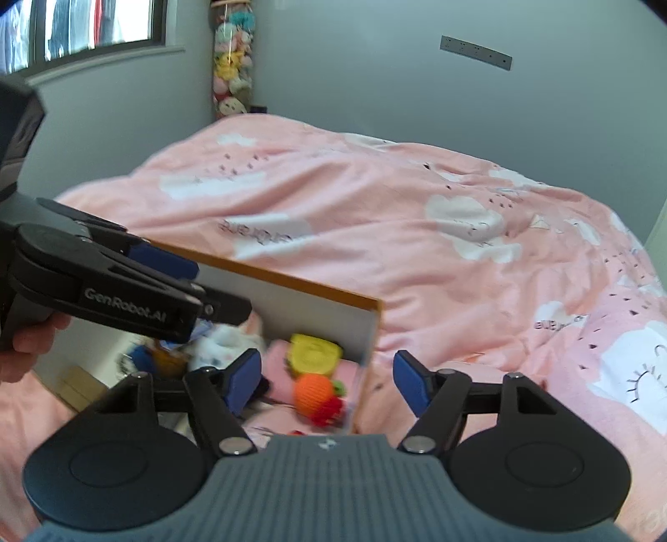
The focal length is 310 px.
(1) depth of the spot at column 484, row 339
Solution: 0.376 m or so.
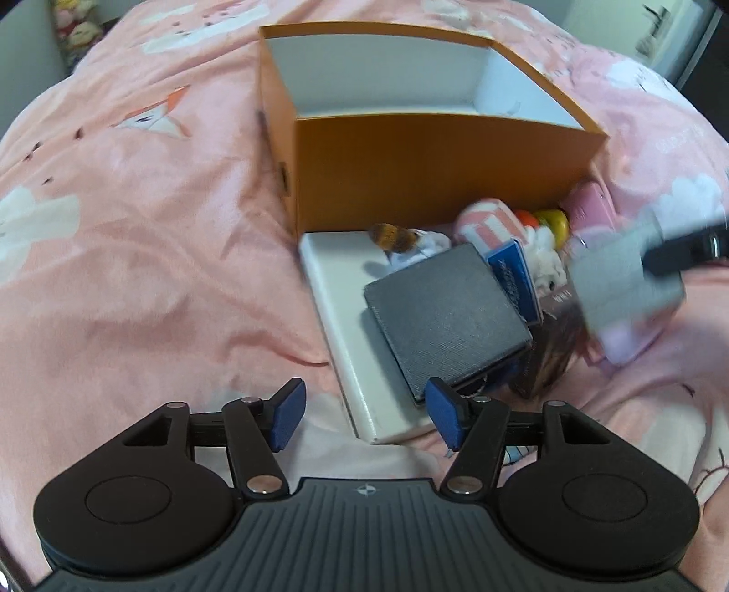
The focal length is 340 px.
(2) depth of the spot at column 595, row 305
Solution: 0.136 m or so.
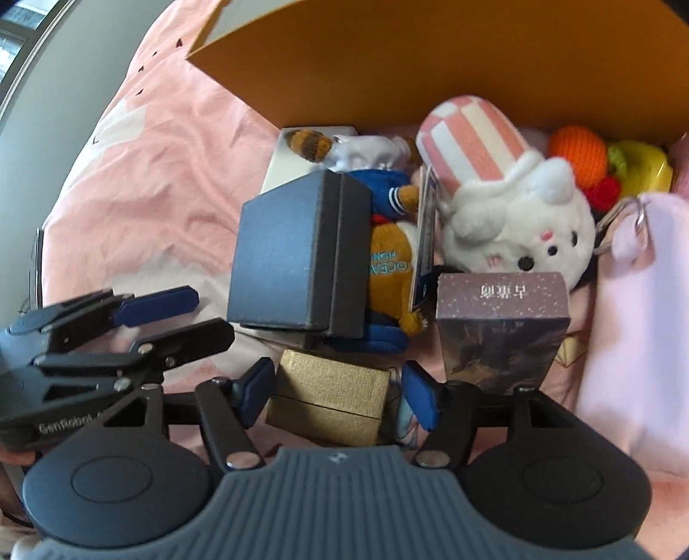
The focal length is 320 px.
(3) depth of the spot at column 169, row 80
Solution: 0.272 m or so.
